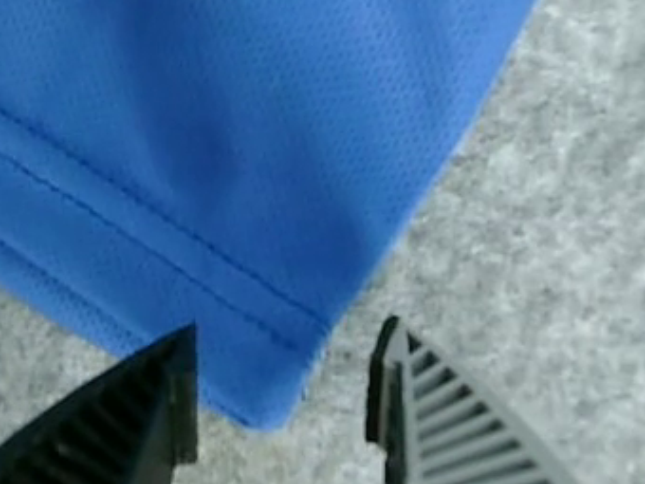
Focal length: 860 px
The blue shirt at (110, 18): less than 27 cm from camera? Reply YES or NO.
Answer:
YES
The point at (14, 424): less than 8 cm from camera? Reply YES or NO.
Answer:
NO
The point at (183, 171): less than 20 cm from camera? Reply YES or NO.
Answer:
YES
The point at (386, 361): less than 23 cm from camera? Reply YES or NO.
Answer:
YES
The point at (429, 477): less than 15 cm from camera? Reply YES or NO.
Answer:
YES
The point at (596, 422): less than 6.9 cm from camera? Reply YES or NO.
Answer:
NO
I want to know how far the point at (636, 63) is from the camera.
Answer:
14 cm
